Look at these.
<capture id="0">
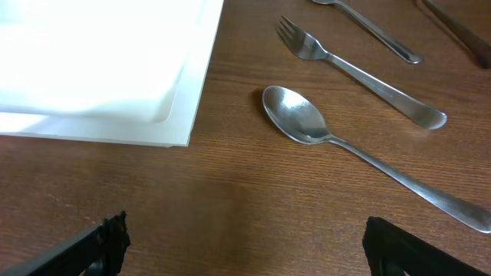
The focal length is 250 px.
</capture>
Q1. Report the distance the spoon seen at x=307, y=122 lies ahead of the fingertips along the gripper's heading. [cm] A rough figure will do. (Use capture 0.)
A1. 13 cm

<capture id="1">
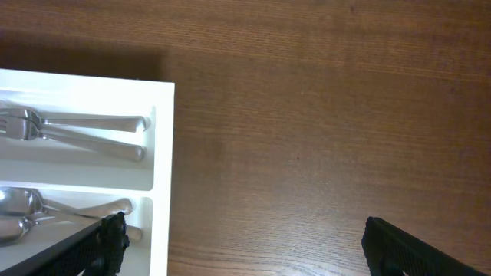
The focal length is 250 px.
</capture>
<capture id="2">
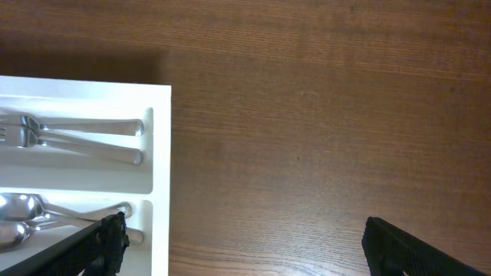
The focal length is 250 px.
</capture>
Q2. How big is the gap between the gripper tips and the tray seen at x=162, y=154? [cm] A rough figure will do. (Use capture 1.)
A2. 19 cm

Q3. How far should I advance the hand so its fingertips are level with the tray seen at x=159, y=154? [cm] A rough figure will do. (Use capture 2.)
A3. 16 cm

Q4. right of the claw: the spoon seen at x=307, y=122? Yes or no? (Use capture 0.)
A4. Yes

